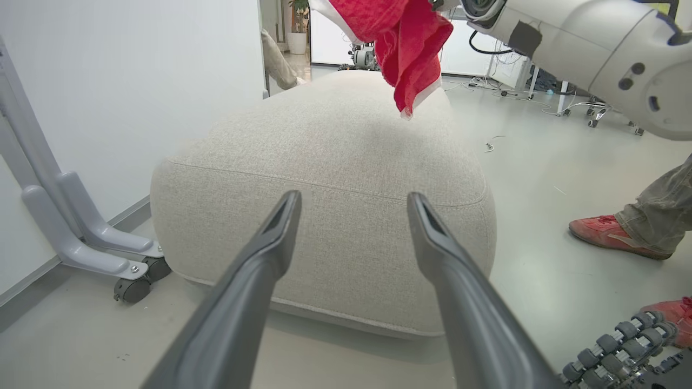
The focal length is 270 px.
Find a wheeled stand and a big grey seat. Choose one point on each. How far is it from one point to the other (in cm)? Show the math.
Wheeled stand: pixel (75, 228), depth ≈ 55.5 cm
Big grey seat: pixel (323, 142), depth ≈ 41.8 cm
Gap across the image ≈ 58.5 cm
Depth gap = 55.5 − 41.8 = 13.7 cm
Distance = √(gap across the image² + depth gap²) = √(58.5² + 13.7²) = 60.1 cm
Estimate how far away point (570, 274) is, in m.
0.679
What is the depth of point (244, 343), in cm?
6.1
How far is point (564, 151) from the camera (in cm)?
145.4
